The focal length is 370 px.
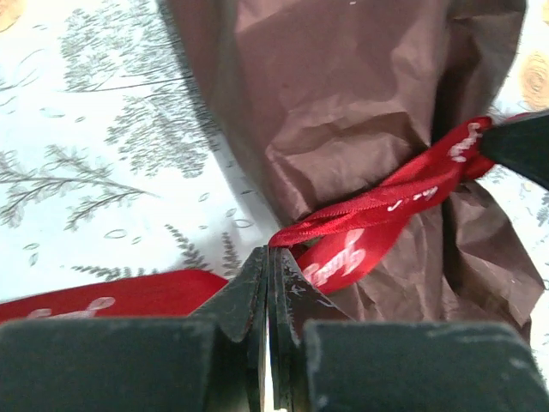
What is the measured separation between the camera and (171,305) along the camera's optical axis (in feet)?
0.545

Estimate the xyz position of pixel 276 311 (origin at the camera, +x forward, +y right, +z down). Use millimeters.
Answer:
(82, 1, 23)

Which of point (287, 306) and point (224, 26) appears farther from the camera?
point (224, 26)

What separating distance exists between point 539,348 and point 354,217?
21.6cm

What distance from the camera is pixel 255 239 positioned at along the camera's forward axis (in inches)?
7.47

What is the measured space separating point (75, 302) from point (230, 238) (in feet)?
0.241

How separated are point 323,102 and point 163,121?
0.077 meters

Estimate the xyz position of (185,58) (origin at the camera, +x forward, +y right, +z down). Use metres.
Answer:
(0.181, -0.043, -0.072)

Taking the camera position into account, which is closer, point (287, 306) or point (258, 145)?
point (287, 306)

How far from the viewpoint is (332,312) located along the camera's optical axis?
8.2cm

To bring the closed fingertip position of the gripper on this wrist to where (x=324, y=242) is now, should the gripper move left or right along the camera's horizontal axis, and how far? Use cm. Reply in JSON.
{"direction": "right", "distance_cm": 2.1}

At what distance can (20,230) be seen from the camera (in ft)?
0.510

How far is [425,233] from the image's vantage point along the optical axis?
17.8 cm

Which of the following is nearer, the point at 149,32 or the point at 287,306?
the point at 287,306

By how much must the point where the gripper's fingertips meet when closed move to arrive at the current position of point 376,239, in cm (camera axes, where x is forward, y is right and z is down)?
(0.5, 4.3, -0.6)

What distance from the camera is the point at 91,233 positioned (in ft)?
0.539

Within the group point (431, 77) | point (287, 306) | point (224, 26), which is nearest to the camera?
point (287, 306)

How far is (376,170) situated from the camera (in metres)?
0.164

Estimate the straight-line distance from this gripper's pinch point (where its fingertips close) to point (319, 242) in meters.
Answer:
0.019

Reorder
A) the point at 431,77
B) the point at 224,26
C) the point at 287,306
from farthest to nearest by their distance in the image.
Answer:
1. the point at 431,77
2. the point at 224,26
3. the point at 287,306

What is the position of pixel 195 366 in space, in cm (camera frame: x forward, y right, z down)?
(3.2, -0.7, 1.4)

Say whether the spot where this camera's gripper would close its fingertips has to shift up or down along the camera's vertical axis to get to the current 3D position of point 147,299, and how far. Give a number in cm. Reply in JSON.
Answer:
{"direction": "down", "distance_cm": 2.2}

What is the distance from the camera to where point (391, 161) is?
0.167 meters

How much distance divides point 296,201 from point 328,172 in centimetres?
1.9

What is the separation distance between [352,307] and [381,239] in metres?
0.036

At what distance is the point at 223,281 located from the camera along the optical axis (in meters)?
0.181

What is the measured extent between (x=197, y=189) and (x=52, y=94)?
7.4cm
